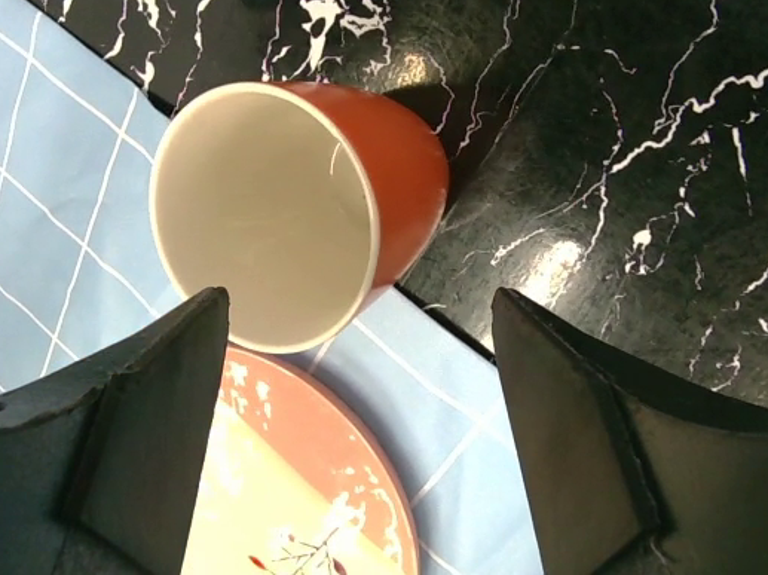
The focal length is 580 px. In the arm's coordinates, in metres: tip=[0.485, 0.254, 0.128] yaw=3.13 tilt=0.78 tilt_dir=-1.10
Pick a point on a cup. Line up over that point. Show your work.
Cup: pixel (340, 214)
Going straight down, the gripper lands at: (397, 273)
Gap right in the image ≈ -0.056 m
Gap up in the image ≈ 0.002 m
Image right, in the arm's axes = (cos(yaw), sin(yaw)) = (cos(3.13), sin(3.13)) = (-1.000, 0.012)
Image up, in the arm's axes = (-sin(yaw), cos(yaw)) = (-0.012, -1.000)
Move = gap right · image right + gap up · image up = -0.056 · (-1.000, 0.012) + 0.002 · (-0.012, -1.000) = (0.056, -0.003) m
Goal = tip + move = (0.485, 0.254) + (0.056, -0.003) = (0.541, 0.251) m
Length of the move = √(0.056² + (-0.003)²) = 0.056 m
Lined up to begin with (within 0.02 m)? 0.056 ≥ 0.02, so no
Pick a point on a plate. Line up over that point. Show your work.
Plate: pixel (302, 496)
Going straight down, the gripper lands at: (397, 273)
Gap right in the image ≈ -0.090 m
Gap up in the image ≈ -0.160 m
Image right, in the arm's axes = (cos(yaw), sin(yaw)) = (cos(3.13), sin(3.13)) = (-1.000, 0.012)
Image up, in the arm's axes = (-sin(yaw), cos(yaw)) = (-0.012, -1.000)
Move = gap right · image right + gap up · image up = -0.090 · (-1.000, 0.012) + (-0.160) · (-0.012, -1.000) = (0.092, 0.159) m
Goal = tip + move = (0.485, 0.254) + (0.092, 0.159) = (0.577, 0.413) m
Length of the move = √(0.092² + 0.159²) = 0.184 m
Lined up to begin with (within 0.02 m)? 0.184 ≥ 0.02, so no
